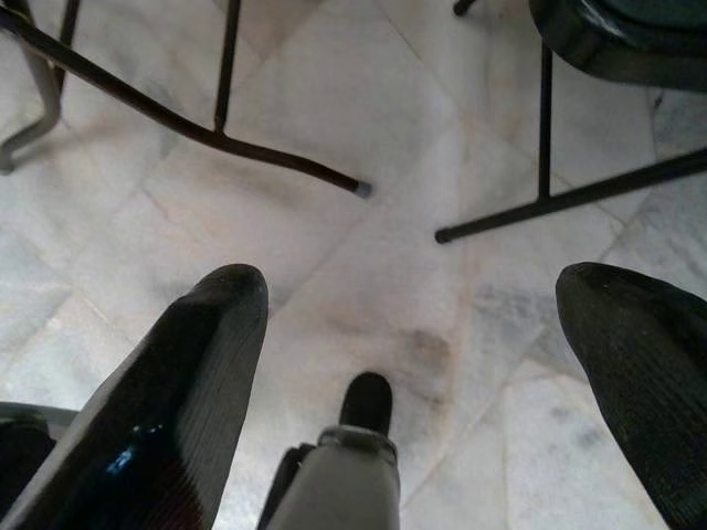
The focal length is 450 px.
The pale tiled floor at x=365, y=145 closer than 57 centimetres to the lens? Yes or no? No.
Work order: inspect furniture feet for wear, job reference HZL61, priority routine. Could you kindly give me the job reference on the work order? HZL61
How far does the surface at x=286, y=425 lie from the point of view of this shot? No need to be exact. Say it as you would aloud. Sixty-four centimetres.
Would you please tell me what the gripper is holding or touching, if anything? The gripper doesn't appear to be holding or touching anything.
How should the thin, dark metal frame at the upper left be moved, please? Grip a bar firmly, lift gently
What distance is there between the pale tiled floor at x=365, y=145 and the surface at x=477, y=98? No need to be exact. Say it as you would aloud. Twenty centimetres.
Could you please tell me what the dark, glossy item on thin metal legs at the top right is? Most likely a chair
